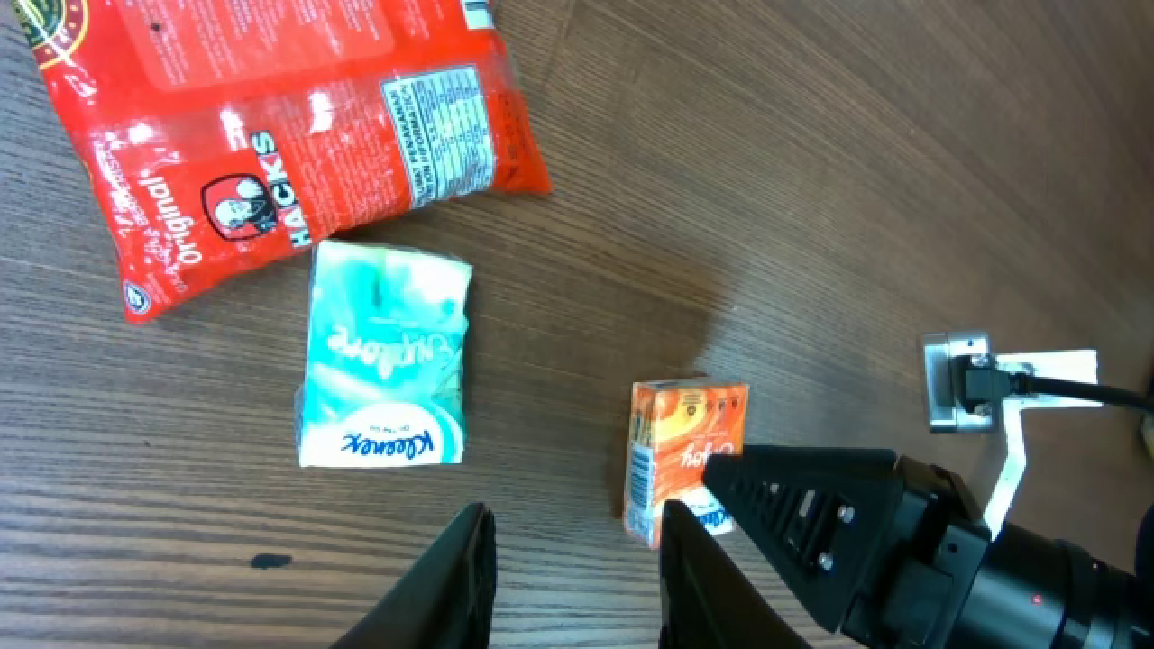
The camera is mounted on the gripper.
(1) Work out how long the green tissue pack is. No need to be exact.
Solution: Probably 0.07 metres.
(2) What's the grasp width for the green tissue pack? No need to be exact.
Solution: Just about 0.05 metres.
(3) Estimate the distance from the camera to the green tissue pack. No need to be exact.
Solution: I'd estimate 0.19 metres.
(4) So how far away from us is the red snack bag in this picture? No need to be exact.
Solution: Approximately 0.16 metres.
